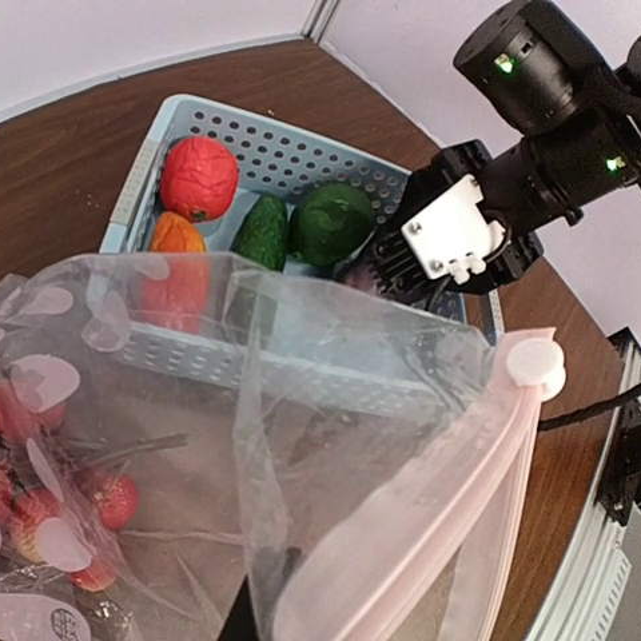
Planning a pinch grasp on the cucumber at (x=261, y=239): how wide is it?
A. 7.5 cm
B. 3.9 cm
B. 3.9 cm
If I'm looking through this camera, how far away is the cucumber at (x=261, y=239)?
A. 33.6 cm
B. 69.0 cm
A. 33.6 cm
